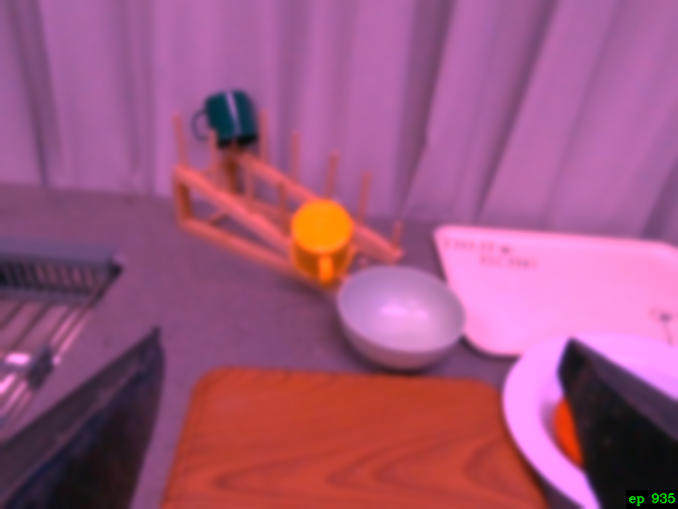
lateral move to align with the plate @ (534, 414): 7.6 inches right.
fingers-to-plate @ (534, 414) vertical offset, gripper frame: 10.5 inches down.
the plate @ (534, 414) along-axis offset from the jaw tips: 8.9 inches.
